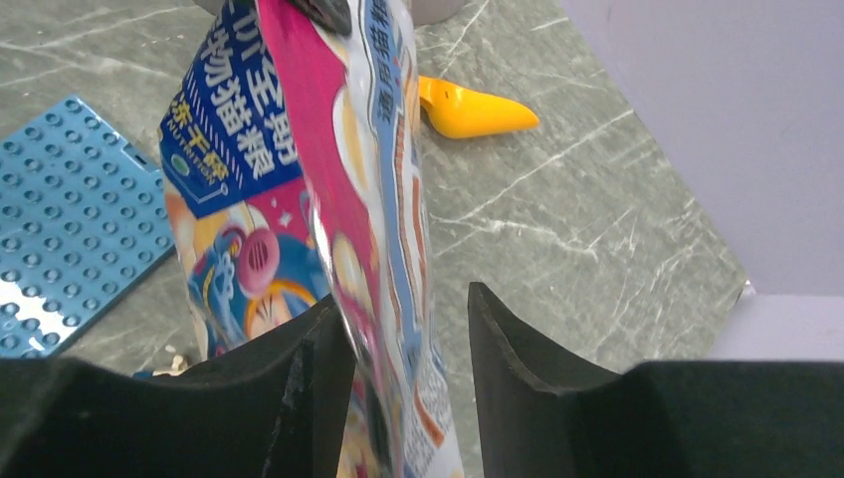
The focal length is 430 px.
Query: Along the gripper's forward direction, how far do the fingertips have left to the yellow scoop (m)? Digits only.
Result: 0.280
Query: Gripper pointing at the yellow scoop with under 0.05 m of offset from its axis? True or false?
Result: false
